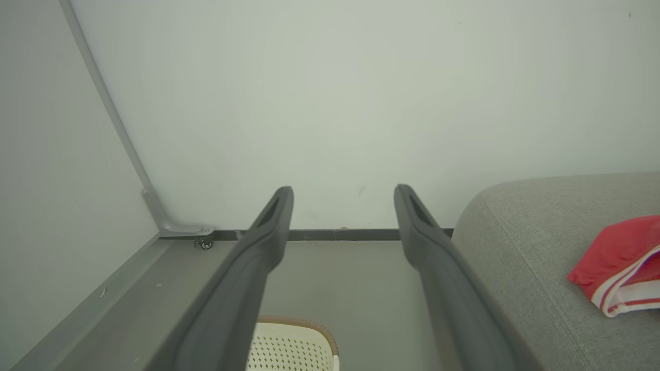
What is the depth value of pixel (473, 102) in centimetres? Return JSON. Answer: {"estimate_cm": 61.2}
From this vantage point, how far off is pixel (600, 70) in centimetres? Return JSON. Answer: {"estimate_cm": 52.4}
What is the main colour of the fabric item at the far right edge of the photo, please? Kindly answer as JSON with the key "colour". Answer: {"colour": "red"}
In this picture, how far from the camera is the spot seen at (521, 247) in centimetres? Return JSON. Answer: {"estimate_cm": 32.8}
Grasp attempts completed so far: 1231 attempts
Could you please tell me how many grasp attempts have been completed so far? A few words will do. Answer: 1231 attempts
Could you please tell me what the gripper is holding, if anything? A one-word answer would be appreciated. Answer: Nothing
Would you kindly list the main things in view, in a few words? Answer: Gripper fingers, upholstered furniture, folded cloth, perforated object, wall, floor
